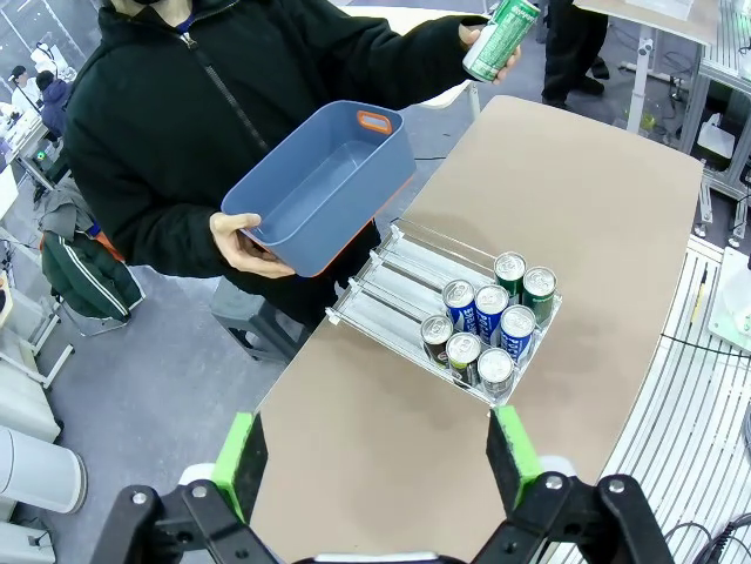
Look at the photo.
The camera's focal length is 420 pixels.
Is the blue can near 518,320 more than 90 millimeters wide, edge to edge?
Nope
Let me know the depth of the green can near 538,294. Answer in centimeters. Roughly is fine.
Maybe 60 centimeters.
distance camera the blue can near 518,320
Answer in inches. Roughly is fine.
Its depth is about 23 inches.
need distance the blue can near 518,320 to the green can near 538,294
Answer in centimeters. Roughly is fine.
Estimated: 5 centimeters.
